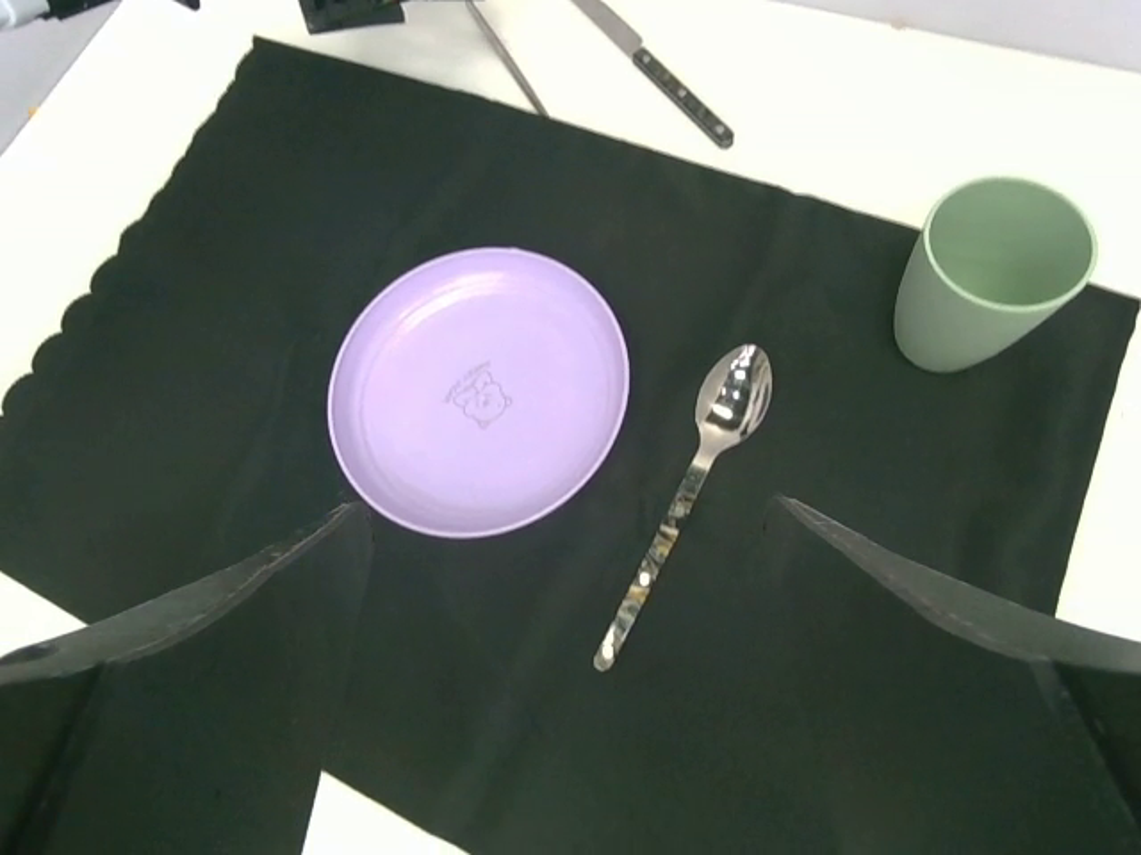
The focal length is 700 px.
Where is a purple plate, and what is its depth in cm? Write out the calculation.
Position in the image: (482, 382)
Opposite edges: (339, 461), (615, 324)
Span in pixels = √((615 - 339)² + (461 - 324)²) = 308 px
True span ≈ 19.7 cm
Depth = focal length · true span / span in pixels = 700 · 19.7 / 308 = 44.8 cm
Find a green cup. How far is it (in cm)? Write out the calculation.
Position in the image: (1004, 253)
Opposite edges: (934, 208), (1029, 331)
Span in pixels = √((1029 - 934)² + (331 - 208)²) = 155 px
True span ≈ 7.9 cm
Depth = focal length · true span / span in pixels = 700 · 7.9 / 155 = 35.7 cm
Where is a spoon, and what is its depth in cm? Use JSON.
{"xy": [735, 392], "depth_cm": 41.8}
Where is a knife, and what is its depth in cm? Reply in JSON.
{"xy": [619, 27], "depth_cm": 55.7}
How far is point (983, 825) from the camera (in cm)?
7.4
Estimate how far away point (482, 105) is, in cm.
55.2
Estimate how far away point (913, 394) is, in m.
0.42
